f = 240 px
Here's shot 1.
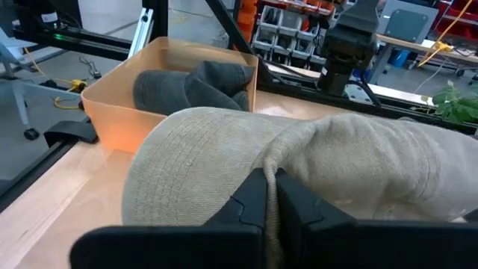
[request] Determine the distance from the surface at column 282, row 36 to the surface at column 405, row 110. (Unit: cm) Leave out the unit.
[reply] 168.3
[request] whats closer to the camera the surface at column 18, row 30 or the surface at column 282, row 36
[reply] surface at column 18, row 30
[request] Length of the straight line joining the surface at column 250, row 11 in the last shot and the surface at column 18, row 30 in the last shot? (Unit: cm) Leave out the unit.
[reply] 198.3
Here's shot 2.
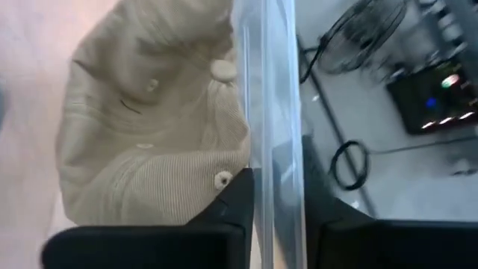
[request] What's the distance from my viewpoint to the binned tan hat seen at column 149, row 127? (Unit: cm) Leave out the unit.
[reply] 17.9
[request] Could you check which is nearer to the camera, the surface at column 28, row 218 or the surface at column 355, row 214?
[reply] surface at column 355, row 214
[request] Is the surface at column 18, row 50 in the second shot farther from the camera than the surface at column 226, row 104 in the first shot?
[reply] No.
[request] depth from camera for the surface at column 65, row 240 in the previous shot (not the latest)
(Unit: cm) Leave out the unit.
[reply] 19.7
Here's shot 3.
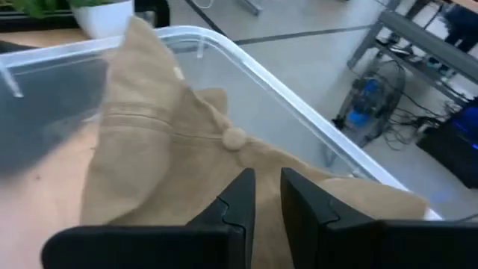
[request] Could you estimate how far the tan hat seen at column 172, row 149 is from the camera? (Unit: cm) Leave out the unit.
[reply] 14.3
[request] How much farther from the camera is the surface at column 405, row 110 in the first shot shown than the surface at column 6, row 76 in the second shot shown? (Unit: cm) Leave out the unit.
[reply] 30.0
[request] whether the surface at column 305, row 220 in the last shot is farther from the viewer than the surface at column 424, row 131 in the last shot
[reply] No.
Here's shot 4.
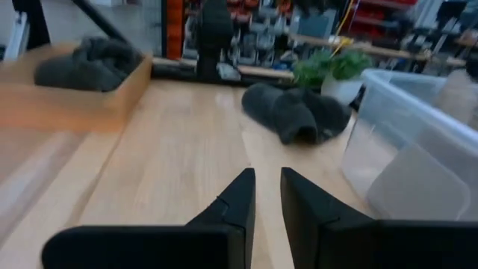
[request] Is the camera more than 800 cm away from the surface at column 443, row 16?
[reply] No.
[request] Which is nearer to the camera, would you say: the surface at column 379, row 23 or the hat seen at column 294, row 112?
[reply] hat seen at column 294, row 112
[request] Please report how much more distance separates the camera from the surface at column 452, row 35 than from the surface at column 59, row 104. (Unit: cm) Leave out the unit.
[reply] 341.3
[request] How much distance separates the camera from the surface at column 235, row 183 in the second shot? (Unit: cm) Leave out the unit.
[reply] 8.7
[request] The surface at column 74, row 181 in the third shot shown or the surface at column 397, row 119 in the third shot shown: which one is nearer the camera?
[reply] surface at column 74, row 181 in the third shot shown
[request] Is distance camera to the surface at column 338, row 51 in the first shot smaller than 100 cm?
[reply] Yes.
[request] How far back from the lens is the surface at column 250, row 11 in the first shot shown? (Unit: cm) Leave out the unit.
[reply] 215.2
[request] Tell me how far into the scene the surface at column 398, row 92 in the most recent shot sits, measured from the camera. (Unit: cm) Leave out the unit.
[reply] 25.3
